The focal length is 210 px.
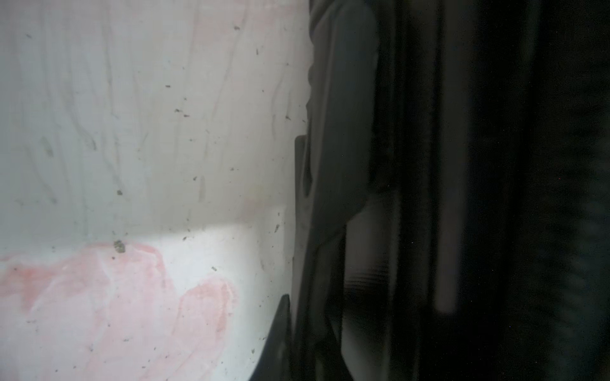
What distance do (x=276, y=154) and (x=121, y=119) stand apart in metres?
0.071

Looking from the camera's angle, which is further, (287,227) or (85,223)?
(287,227)

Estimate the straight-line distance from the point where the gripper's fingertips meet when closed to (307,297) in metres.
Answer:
0.029

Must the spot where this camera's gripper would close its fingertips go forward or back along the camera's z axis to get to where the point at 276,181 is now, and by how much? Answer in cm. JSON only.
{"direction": "forward", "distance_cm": 3.0}

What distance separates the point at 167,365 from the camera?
0.384 ft

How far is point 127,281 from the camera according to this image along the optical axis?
0.337ft

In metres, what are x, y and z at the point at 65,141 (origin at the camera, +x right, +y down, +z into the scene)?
(-0.095, -0.017, 0.086)

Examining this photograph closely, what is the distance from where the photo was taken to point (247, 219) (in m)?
0.122

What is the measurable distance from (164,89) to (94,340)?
0.380ft

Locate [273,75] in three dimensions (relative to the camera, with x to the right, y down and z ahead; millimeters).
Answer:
(-16, -56, 114)

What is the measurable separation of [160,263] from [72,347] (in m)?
0.049

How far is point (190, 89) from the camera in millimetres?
100

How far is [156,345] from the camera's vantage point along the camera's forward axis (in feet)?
0.370

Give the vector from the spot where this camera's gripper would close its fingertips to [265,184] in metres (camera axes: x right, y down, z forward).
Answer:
(-0.021, -0.051, 0.028)

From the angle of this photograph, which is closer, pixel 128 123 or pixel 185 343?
pixel 128 123

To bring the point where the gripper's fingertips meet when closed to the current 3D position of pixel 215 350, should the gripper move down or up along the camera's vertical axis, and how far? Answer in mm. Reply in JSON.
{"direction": "down", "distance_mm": 41}

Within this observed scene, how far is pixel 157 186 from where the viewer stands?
0.101m

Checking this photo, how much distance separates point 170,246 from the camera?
10.8 cm

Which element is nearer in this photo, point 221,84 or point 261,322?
point 221,84

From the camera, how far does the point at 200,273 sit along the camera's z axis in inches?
4.57

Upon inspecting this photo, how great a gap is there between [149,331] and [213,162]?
89 mm

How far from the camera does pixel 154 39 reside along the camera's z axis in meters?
0.092

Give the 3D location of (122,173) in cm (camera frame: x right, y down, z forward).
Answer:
(-8.0, -0.5, 9.5)

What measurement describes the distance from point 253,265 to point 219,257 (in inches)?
0.83
